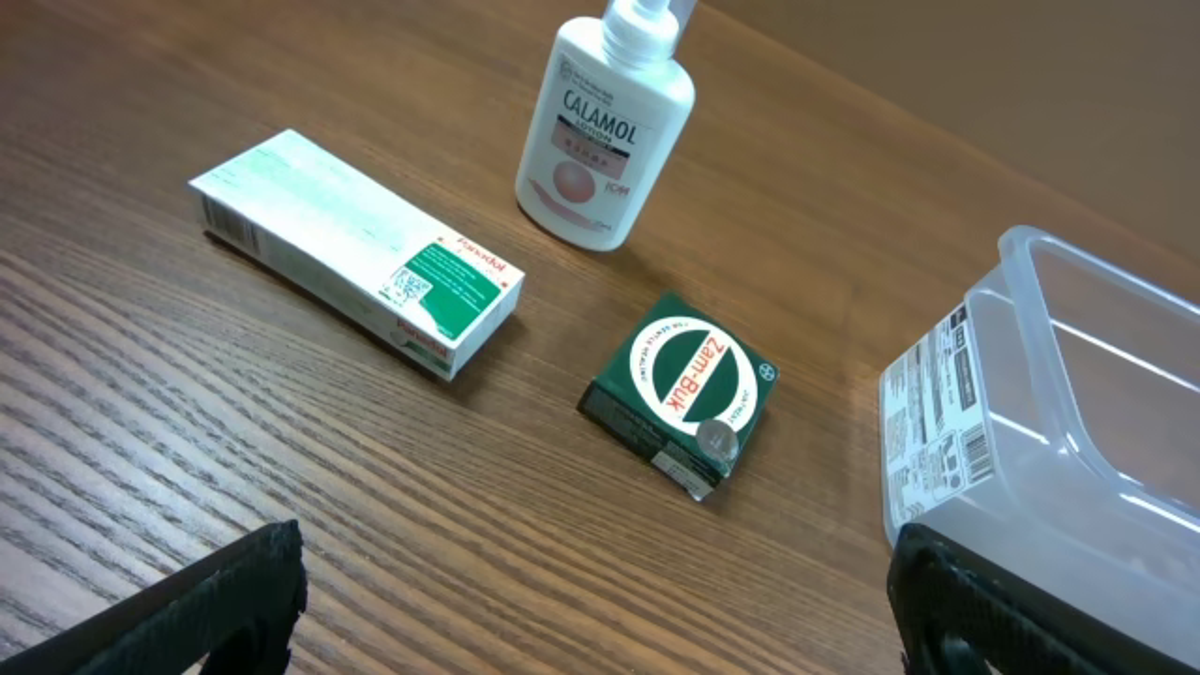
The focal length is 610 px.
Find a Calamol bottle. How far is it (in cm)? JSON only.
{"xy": [604, 139], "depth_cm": 25.6}
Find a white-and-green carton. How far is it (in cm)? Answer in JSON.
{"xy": [357, 254], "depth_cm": 22.6}
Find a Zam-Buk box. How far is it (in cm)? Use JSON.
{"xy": [683, 392], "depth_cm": 24.1}
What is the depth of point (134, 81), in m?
0.278
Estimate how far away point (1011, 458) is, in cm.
19.6
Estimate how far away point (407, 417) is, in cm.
22.5
